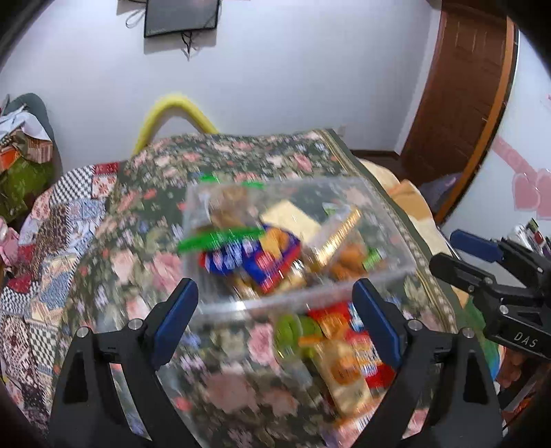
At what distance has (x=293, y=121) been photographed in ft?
4.62

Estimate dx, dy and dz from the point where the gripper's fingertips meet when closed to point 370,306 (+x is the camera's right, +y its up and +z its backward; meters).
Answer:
(0.044, -0.004, 0.045)

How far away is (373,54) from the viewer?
111.1 cm

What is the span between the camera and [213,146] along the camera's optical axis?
1.744 ft

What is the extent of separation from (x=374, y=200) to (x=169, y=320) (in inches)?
11.22

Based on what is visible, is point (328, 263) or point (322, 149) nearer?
point (328, 263)

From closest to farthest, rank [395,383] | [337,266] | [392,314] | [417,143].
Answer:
1. [395,383]
2. [392,314]
3. [337,266]
4. [417,143]

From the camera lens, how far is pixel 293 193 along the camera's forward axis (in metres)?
0.29

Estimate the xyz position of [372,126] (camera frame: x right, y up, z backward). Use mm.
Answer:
(894, 887, -1672)

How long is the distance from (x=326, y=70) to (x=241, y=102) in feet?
2.09

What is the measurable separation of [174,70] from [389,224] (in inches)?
50.12

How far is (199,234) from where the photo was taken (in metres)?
0.18

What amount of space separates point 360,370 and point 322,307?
86 mm

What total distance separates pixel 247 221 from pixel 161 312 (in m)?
0.13

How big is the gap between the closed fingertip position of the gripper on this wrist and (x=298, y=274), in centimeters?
10.3

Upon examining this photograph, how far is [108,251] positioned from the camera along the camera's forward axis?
9.29 inches

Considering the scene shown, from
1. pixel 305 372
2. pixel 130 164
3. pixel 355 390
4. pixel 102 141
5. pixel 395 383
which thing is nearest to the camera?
pixel 395 383

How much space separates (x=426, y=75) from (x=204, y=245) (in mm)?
2321

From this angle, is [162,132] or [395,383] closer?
[395,383]

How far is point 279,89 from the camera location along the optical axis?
118.2cm

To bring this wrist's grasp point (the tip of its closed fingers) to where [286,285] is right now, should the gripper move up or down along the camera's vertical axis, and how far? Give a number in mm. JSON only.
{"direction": "down", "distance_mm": 33}

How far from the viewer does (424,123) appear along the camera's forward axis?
4.947ft

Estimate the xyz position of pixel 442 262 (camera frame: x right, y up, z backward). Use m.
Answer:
(0.113, -0.027, -0.110)

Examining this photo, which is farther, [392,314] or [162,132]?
[162,132]

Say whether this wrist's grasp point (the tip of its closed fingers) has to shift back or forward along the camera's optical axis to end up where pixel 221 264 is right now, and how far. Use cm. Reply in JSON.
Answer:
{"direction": "forward", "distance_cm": 6.4}

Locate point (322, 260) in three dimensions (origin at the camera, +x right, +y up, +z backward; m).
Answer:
(0.049, -0.040, -0.216)

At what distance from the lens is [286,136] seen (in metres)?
0.63
